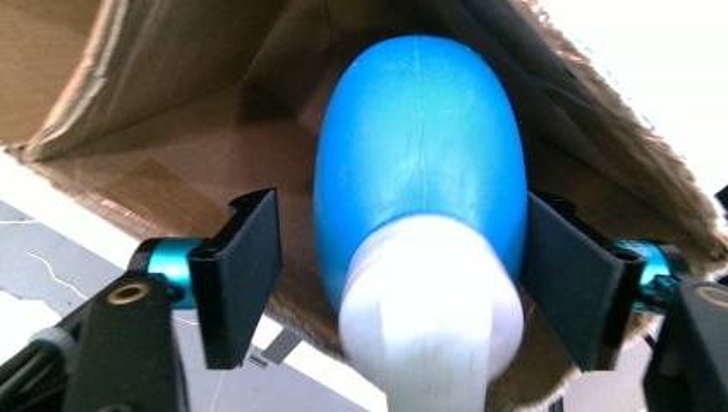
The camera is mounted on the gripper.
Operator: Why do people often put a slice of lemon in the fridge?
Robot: It can help to freshen the air and reduce unpleasant smells.
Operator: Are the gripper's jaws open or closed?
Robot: Open, around an object
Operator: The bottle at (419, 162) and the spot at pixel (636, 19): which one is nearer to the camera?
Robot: bottle at (419, 162)
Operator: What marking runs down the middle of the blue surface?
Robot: A thin seam line
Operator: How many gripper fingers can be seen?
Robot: Two
